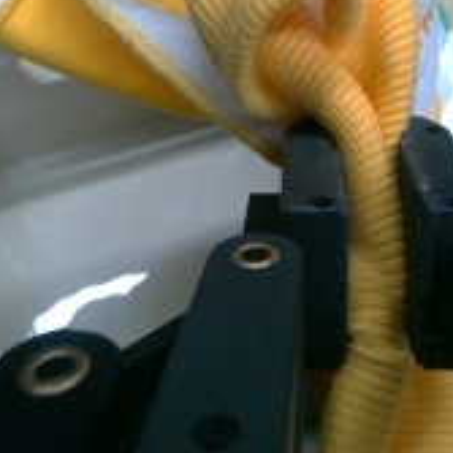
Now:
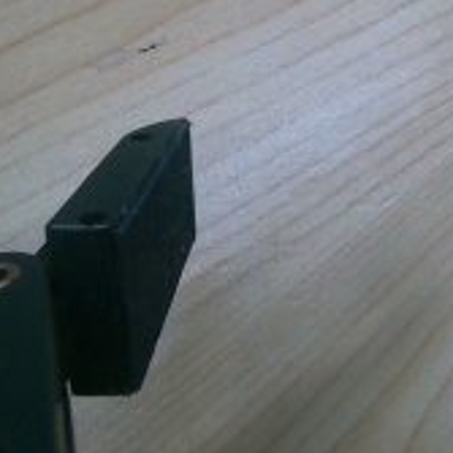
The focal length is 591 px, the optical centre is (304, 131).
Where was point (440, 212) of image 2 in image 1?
out of view
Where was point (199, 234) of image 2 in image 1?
out of view
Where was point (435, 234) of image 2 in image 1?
out of view
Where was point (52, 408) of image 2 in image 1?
on the gripper
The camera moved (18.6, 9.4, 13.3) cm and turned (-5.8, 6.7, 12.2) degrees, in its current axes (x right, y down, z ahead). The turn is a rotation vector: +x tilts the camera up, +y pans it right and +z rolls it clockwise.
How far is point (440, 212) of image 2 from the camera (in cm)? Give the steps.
In image 1: out of view, so can't triangulate
Depth by eye ≈ 13.3 cm
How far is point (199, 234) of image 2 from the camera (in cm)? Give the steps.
In image 1: out of view, so can't triangulate
Depth by eye ≈ 12.3 cm
